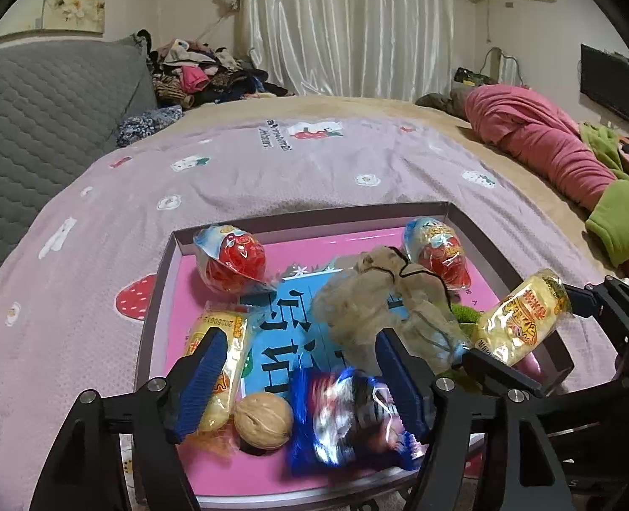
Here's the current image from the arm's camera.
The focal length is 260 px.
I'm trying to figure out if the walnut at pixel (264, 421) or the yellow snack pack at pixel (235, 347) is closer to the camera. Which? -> the walnut
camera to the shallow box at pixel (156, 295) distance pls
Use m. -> around 0.172 meters
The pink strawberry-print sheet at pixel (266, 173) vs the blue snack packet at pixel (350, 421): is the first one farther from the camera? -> yes
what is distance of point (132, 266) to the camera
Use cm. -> around 22.3 centimeters
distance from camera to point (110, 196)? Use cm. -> around 33.2 centimeters
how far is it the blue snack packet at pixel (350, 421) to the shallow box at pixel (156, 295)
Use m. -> around 0.162 meters
